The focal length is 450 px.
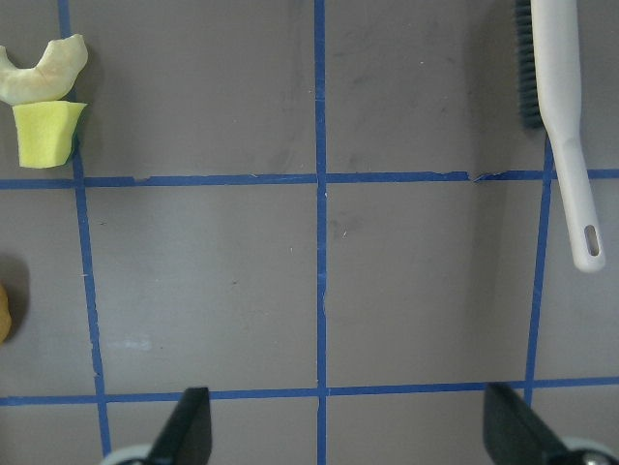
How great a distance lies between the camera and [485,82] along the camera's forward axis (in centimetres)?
44.6

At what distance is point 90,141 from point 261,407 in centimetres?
33.3

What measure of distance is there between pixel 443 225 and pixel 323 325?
0.547 feet

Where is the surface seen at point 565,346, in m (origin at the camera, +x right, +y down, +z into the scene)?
(0.286, 0.126, 0.504)

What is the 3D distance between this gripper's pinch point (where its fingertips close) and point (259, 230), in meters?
0.317

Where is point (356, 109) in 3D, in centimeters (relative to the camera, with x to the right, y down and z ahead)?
(4.5, -12.3, 44.6)

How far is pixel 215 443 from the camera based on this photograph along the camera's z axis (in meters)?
0.509

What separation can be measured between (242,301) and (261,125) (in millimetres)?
184

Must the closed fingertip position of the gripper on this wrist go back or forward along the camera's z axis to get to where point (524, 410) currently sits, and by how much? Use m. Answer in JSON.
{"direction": "back", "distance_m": 0.036}

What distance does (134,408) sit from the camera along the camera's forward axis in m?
0.497

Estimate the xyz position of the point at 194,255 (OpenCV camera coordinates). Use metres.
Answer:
(-0.121, 0.022, 0.467)

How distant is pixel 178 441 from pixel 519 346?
477 millimetres

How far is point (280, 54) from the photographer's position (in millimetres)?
434

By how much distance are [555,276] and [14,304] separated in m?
0.577

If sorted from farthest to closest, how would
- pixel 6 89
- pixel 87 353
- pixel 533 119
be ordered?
1. pixel 87 353
2. pixel 533 119
3. pixel 6 89

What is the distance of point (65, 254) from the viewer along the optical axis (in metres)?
0.461

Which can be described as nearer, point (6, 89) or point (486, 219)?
point (6, 89)

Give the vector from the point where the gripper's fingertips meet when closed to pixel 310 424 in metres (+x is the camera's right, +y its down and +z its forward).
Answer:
(-0.012, 0.159, 0.349)

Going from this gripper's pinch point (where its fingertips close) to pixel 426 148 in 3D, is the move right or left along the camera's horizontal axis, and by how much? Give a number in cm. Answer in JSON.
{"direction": "right", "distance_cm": 10.5}

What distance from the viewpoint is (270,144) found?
1.473 ft

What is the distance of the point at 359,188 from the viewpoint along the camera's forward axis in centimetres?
46.1

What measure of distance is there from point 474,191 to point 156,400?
16.19 inches

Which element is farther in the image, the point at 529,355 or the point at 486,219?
the point at 529,355

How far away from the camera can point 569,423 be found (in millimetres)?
523

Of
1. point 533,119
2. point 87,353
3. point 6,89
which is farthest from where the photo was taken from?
point 87,353

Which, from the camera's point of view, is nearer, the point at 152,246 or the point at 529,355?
the point at 152,246

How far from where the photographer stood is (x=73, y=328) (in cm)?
47.7
